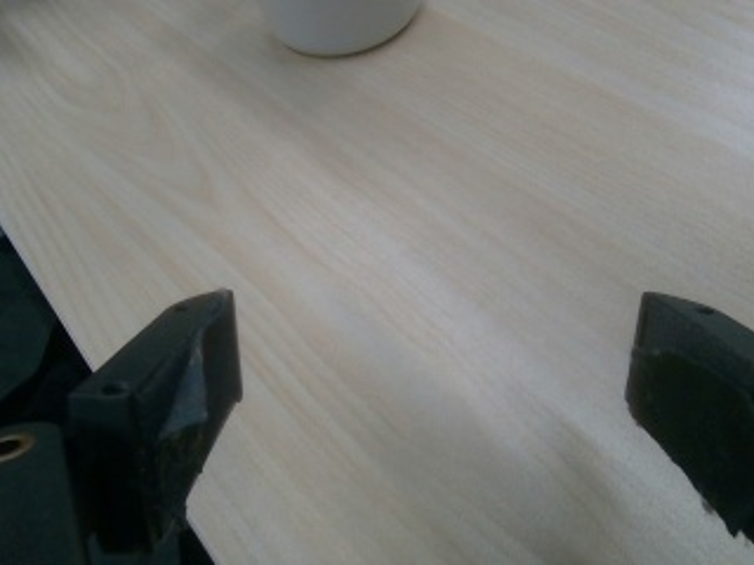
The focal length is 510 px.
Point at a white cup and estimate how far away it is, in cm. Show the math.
Pixel: (326, 29)
Edges: (274, 28), (401, 28)
Size in the image = 401 − 274 = 127 px
True size ≈ 5.2 cm
Distance = focal length × true size ÷ size in the image = 510 × 5.2 ÷ 127 = 20.9 cm
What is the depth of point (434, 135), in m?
0.184
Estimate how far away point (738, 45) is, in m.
0.185
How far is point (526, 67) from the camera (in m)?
0.195
